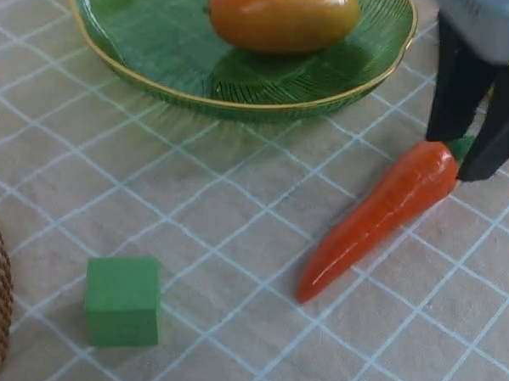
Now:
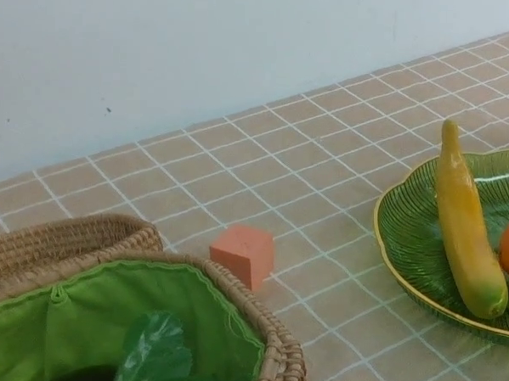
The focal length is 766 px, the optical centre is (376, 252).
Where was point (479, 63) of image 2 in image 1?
out of view
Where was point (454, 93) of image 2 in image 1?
out of view
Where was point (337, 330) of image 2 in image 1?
[41, 121]
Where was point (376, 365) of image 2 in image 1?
[90, 154]
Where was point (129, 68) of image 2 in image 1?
out of view
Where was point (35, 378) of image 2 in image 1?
out of view
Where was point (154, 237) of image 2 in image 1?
out of view
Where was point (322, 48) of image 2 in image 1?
out of view
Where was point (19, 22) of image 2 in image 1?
out of view
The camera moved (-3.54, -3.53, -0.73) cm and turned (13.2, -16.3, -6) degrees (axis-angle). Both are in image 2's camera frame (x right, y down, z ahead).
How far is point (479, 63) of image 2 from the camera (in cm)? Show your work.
Match in image 1: out of view, so can't triangulate
Depth by eye ≈ 93.9 cm
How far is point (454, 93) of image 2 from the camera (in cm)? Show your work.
Match in image 1: out of view, so can't triangulate
Depth by eye ≈ 86.9 cm
